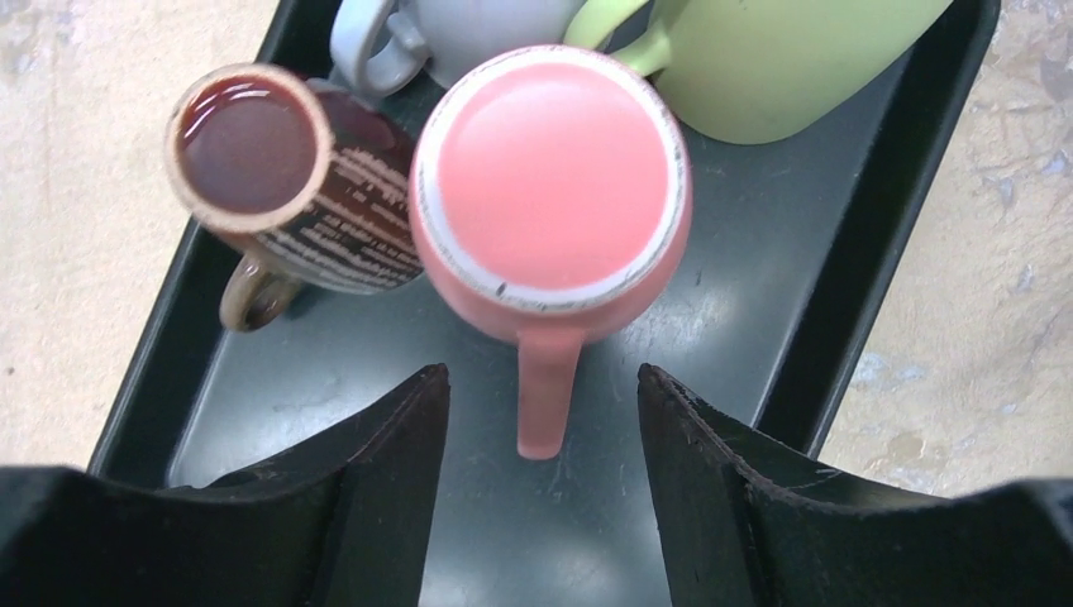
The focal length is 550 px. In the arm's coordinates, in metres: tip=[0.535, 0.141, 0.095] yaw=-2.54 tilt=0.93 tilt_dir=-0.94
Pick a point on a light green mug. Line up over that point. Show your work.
Light green mug: pixel (785, 52)
Spot straight below the gripper: (539, 408)
Gap right in the picture ≈ 0.070 m
Gap up in the picture ≈ 0.101 m
Picture right, in the arm's axes = (cos(yaw), sin(yaw)) = (cos(-2.54), sin(-2.54)) = (-0.824, -0.566)
Picture up, in the arm's axes = (-sin(yaw), cos(yaw)) = (0.566, -0.824)
Move = gap right × picture right + gap up × picture up = 0.070 × (-0.824, -0.566) + 0.101 × (0.566, -0.824) = (-0.001, -0.123) m
Target = tip + move = (0.535, 0.141) + (-0.001, -0.123) = (0.534, 0.018) m
Length of the move = √((-0.001)² + (-0.123)²) = 0.123 m
Lined up before moving (within 0.02 m)? 0.123 ≥ 0.02, so no
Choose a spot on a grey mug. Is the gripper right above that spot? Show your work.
Grey mug: pixel (470, 25)
Spot straight below the gripper: (539, 408)
Gap right in the picture ≈ -0.024 m
Gap up in the picture ≈ 0.121 m
Picture right, in the arm's axes = (cos(yaw), sin(yaw)) = (cos(-2.54), sin(-2.54)) = (-0.824, -0.566)
Picture up, in the arm's axes = (-sin(yaw), cos(yaw)) = (0.566, -0.824)
Move = gap right × picture right + gap up × picture up = -0.024 × (-0.824, -0.566) + 0.121 × (0.566, -0.824) = (0.088, -0.086) m
Target = tip + move = (0.535, 0.141) + (0.088, -0.086) = (0.623, 0.055) m
Length of the move = √(0.088² + (-0.086)²) = 0.123 m
Lined up (within 0.02 m)? 0.123 ≥ 0.02, so no
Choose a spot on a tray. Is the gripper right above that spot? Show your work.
Tray: pixel (709, 381)
Spot straight below the gripper: (539, 408)
Gap right in the picture ≈ 0.064 m
Gap up in the picture ≈ 0.006 m
Picture right, in the arm's axes = (cos(yaw), sin(yaw)) = (cos(-2.54), sin(-2.54)) = (-0.824, -0.566)
Picture up, in the arm's axes = (-sin(yaw), cos(yaw)) = (0.566, -0.824)
Move = gap right × picture right + gap up × picture up = 0.064 × (-0.824, -0.566) + 0.006 × (0.566, -0.824) = (-0.049, -0.041) m
Target = tip + move = (0.535, 0.141) + (-0.049, -0.041) = (0.486, 0.100) m
Length of the move = √((-0.049)² + (-0.041)²) = 0.064 m
Lined up (within 0.02 m)? 0.064 ≥ 0.02, so no
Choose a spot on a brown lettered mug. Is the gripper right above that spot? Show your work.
Brown lettered mug: pixel (297, 190)
Spot straight below the gripper: (539, 408)
Gap right in the picture ≈ -0.059 m
Gap up in the picture ≈ 0.054 m
Picture right, in the arm's axes = (cos(yaw), sin(yaw)) = (cos(-2.54), sin(-2.54)) = (-0.824, -0.566)
Picture up, in the arm's axes = (-sin(yaw), cos(yaw)) = (0.566, -0.824)
Move = gap right × picture right + gap up × picture up = -0.059 × (-0.824, -0.566) + 0.054 × (0.566, -0.824) = (0.079, -0.011) m
Target = tip + move = (0.535, 0.141) + (0.079, -0.011) = (0.614, 0.130) m
Length of the move = √(0.079² + (-0.011)²) = 0.080 m
Lined up (within 0.02 m)? 0.080 ≥ 0.02, so no
